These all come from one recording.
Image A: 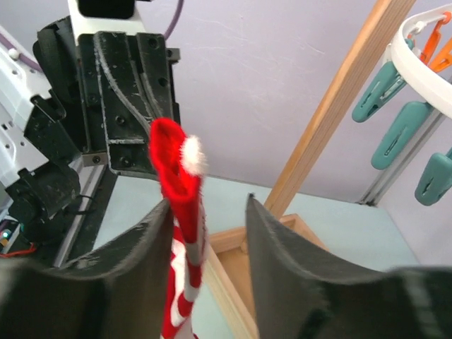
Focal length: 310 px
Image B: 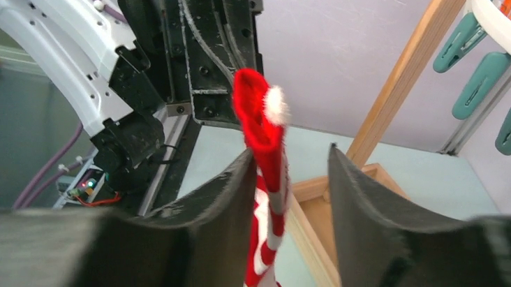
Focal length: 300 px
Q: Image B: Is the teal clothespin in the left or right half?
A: right
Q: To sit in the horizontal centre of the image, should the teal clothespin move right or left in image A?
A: left
